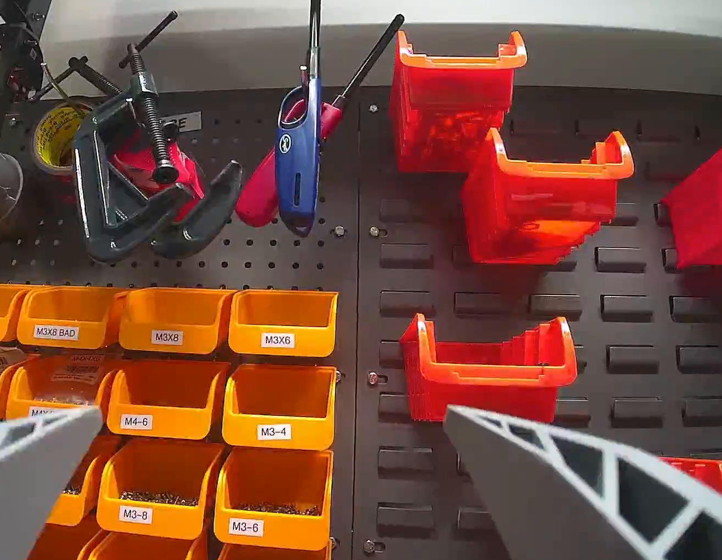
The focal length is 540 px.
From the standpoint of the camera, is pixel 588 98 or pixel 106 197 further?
pixel 588 98

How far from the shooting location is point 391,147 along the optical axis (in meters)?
0.591

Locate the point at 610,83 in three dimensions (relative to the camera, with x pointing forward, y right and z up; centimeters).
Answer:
(74.8, 35.3, 27.1)

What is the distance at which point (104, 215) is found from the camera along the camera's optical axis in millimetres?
412

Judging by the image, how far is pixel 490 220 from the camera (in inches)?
18.27

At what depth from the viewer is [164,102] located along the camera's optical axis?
60.2 cm

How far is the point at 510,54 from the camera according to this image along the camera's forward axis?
450 millimetres

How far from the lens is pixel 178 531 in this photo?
400mm

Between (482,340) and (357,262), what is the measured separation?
144 millimetres

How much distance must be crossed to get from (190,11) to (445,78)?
0.544 meters

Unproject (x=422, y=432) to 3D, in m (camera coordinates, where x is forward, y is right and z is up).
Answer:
(0.505, 0.060, -0.142)

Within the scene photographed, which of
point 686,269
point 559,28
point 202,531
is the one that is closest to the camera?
point 202,531

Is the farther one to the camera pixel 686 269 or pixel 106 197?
pixel 686 269

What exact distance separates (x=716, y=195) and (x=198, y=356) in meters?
0.489

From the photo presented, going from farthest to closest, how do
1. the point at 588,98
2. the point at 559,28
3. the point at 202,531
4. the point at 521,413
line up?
the point at 559,28, the point at 588,98, the point at 202,531, the point at 521,413

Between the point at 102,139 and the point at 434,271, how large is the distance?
1.141 feet

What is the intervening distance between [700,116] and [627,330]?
0.281 meters

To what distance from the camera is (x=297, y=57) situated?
0.756 metres

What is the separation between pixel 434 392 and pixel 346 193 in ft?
0.891

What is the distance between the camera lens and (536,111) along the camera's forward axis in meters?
0.609

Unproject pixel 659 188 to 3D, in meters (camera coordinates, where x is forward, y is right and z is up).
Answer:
(0.585, 0.324, 0.097)

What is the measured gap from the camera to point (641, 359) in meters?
0.531
